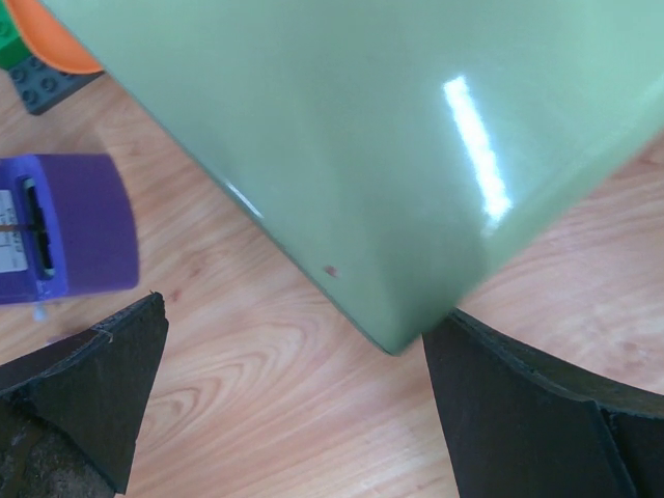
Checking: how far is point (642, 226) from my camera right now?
27.3 cm or so.
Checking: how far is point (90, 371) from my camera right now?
9.0 cm or so.
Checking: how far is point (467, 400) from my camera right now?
11.3 cm or so.
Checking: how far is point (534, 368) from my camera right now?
9.2 cm or so.
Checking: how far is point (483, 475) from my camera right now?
10.3 cm or so.
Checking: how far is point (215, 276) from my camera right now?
29.3 cm or so.
